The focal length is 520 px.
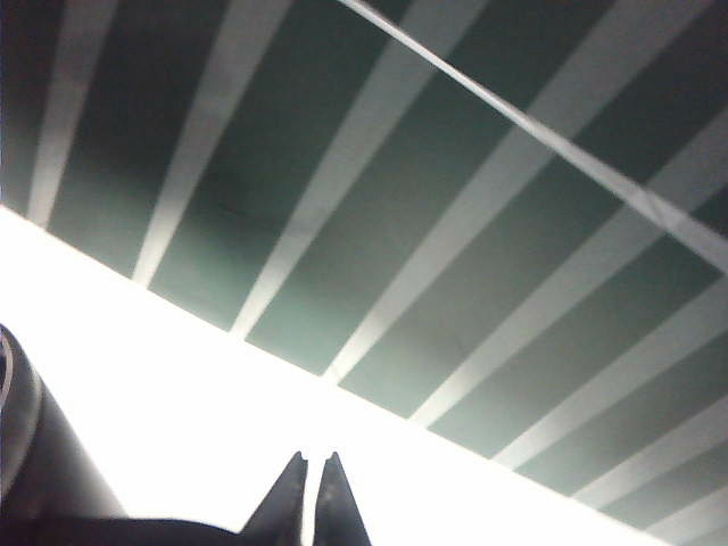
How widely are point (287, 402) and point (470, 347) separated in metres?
0.152

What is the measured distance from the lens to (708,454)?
1.187ft

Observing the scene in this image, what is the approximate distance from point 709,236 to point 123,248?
0.345 m

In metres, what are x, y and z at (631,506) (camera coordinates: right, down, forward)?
(0.205, 0.185, 0.408)

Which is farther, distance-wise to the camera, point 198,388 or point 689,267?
point 198,388

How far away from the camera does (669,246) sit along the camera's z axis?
0.911 ft

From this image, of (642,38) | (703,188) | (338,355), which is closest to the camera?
(642,38)

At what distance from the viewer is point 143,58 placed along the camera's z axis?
26.7cm

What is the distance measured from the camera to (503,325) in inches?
12.84

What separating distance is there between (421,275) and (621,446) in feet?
0.656

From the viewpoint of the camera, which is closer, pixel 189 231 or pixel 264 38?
pixel 264 38

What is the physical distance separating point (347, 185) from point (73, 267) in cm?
20.8

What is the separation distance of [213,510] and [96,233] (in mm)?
198

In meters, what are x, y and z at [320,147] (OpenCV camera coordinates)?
(-0.027, -0.067, 0.278)

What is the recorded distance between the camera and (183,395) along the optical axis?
0.391 meters

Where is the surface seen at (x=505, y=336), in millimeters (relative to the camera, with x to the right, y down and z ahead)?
(86, 41, 331)

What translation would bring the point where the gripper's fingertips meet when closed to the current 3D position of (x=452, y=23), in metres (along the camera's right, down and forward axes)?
(0.046, -0.149, 0.138)

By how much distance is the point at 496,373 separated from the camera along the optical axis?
0.350 meters

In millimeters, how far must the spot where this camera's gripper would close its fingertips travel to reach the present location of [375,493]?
351

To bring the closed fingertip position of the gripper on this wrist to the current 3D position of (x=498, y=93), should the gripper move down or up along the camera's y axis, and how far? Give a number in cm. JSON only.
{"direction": "up", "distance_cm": 12.2}

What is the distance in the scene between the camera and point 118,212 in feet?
1.063

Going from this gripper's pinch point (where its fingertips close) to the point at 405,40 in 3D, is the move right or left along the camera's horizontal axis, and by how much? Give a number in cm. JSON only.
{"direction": "right", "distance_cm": 2.5}

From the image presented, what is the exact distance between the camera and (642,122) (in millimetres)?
244

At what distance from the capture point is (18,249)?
0.356 meters

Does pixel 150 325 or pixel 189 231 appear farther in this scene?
pixel 150 325

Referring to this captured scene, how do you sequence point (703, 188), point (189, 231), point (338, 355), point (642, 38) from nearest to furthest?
point (642, 38), point (703, 188), point (189, 231), point (338, 355)

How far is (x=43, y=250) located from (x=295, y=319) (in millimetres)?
177
